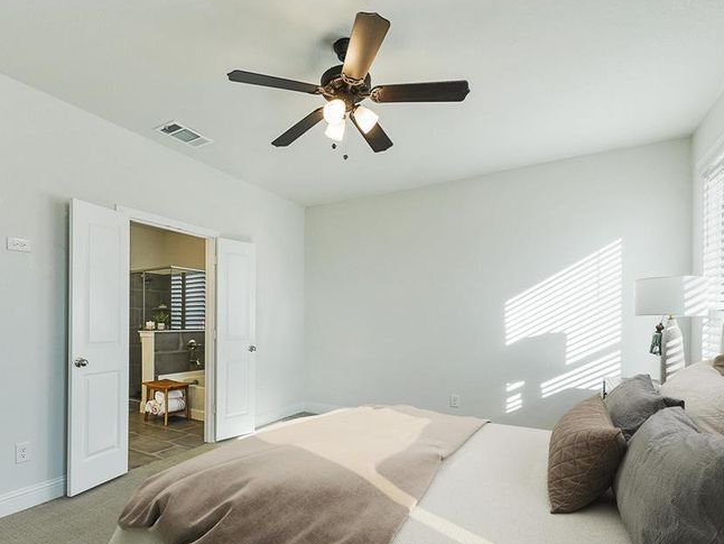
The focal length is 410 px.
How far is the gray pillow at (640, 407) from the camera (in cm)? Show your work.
Opposite edges: (623, 435), (684, 401)
Actual size ≈ 25.8 cm
Apparent size = √((684 - 623)² + (435 - 401)²) = 70 px
Distance = focal length × actual size / apparent size = 410 × 25.8 / 70 = 151.1 cm
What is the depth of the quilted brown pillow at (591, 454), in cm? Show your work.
Opposite edges: (586, 398), (586, 507)
Actual size ≈ 34.8 cm
Apparent size = 507 - 398 = 109 px
Distance = focal length × actual size / apparent size = 410 × 34.8 / 109 = 130.9 cm
